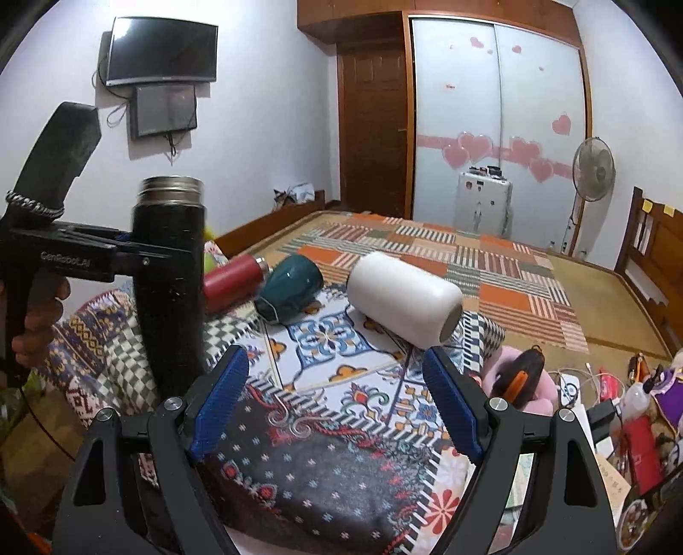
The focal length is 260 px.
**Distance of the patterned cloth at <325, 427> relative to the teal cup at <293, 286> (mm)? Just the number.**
185

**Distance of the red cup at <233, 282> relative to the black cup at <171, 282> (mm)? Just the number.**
222

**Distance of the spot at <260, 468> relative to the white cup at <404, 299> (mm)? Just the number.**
219

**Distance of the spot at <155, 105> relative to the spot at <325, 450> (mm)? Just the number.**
1529

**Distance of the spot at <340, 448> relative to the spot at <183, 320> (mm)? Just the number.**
164

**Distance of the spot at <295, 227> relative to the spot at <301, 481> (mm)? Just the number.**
1234

